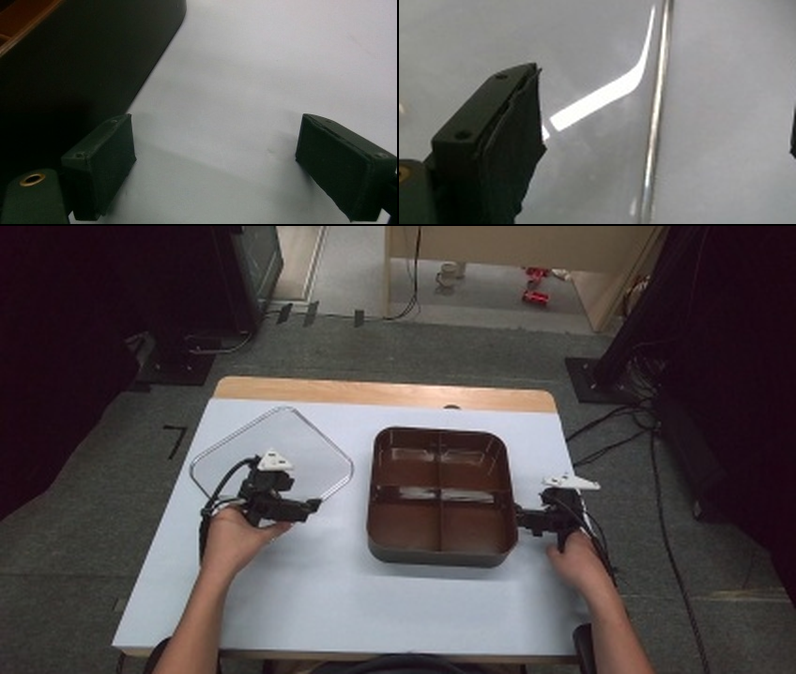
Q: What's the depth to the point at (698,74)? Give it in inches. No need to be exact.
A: 7
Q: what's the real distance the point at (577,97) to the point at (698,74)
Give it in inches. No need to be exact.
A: 2
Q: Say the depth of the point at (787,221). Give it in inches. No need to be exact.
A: 6
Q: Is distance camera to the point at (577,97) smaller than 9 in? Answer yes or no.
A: yes
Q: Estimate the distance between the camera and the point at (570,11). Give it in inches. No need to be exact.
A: 7
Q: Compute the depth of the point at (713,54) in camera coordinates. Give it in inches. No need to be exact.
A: 7
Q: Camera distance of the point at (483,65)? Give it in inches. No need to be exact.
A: 7
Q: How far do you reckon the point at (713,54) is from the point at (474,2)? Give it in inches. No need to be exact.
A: 4
